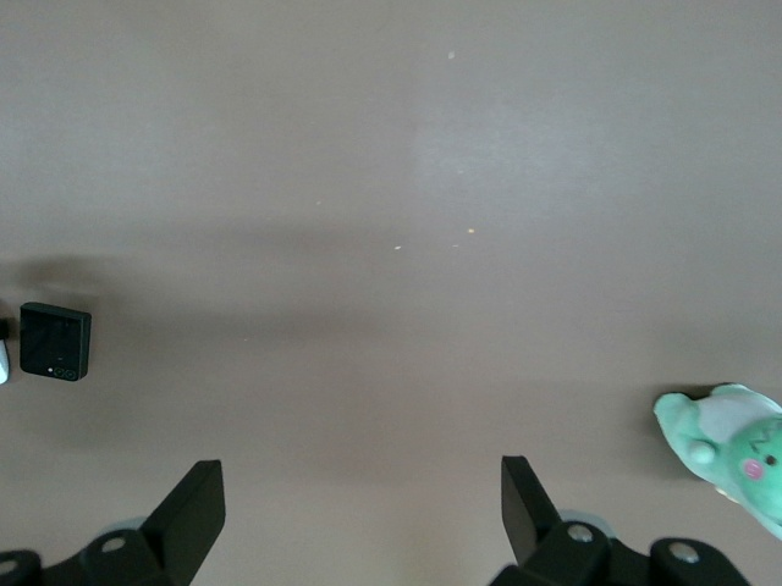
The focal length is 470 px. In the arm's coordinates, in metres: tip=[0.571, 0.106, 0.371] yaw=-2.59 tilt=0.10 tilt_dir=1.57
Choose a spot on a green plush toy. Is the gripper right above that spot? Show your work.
Green plush toy: at (733, 453)
Where the gripper would land: (398, 281)
Error right in the picture: about 0.309 m
Error up in the picture: about -0.141 m
Picture right, in the arm's axes = (cos(yaw), sin(yaw)) = (cos(-2.59), sin(-2.59)) = (-0.852, -0.524)
Picture up, in the arm's axes = (-sin(yaw), cos(yaw)) = (0.524, -0.852)
Move = error right * picture right + error up * picture up = 0.309 * (-0.852, -0.524) + (-0.141) * (0.524, -0.852) = (-0.337, -0.042) m
Target = tip + move = (0.571, 0.106) + (-0.337, -0.042) = (0.234, 0.064) m
Distance to move = sqrt((-0.337)^2 + (-0.042)^2) = 0.340 m
Lined up (within 0.02 m)? 0.340 >= 0.02, so no
